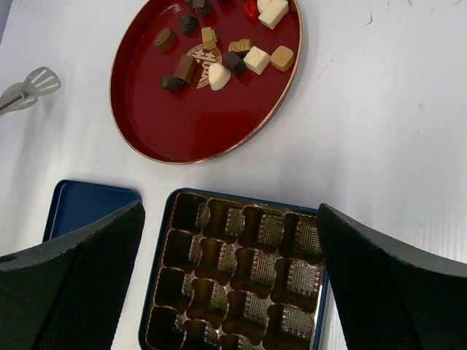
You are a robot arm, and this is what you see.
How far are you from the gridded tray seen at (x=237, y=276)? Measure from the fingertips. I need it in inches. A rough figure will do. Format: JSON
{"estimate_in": 7}

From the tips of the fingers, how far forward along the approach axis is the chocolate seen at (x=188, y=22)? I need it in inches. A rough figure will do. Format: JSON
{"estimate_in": 14}

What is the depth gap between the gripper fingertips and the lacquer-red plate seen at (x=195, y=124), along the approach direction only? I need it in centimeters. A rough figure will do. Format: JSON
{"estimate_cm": 22}

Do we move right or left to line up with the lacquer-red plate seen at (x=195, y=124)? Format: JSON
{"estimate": "left"}

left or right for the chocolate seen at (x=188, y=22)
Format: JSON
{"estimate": "left"}

